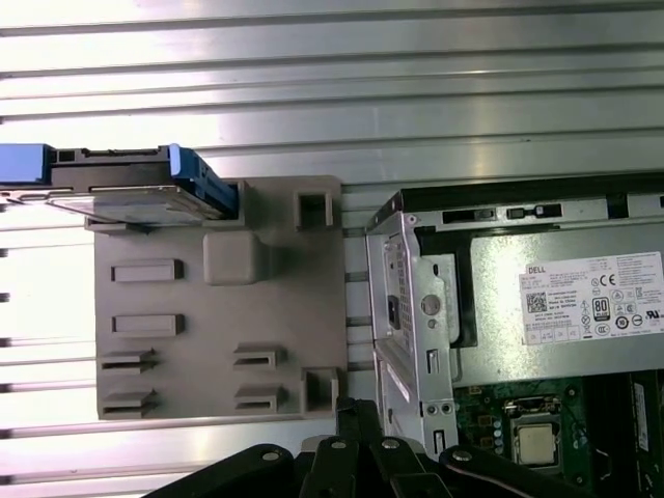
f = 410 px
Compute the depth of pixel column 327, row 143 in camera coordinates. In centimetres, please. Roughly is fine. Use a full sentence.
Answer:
The distance between the camera and pixel column 327, row 143 comes out to 37 cm.
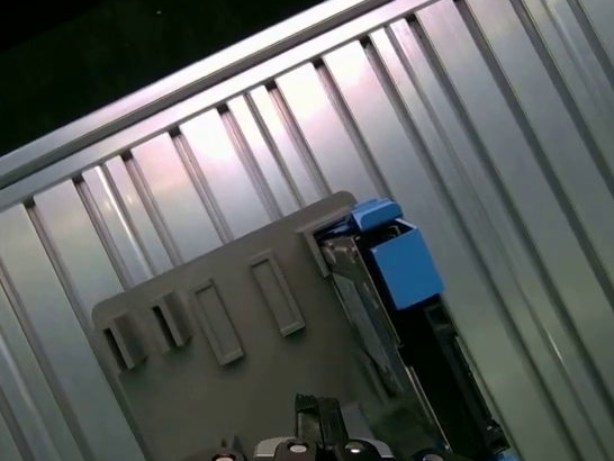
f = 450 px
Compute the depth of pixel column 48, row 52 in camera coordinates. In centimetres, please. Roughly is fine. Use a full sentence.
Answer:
The distance between the camera and pixel column 48, row 52 comes out to 112 cm.
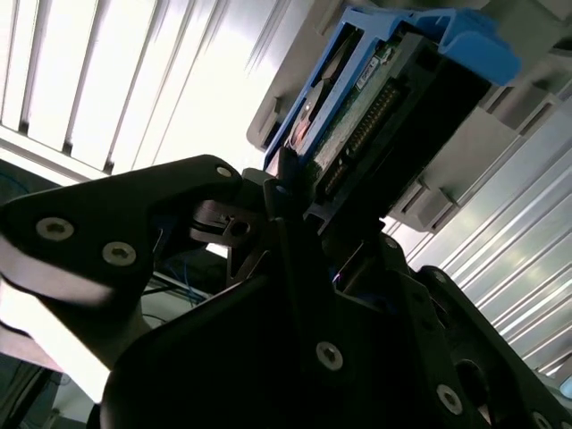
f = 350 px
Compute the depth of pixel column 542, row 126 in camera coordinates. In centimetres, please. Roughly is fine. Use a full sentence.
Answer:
The distance between the camera and pixel column 542, row 126 comes out to 31 cm.
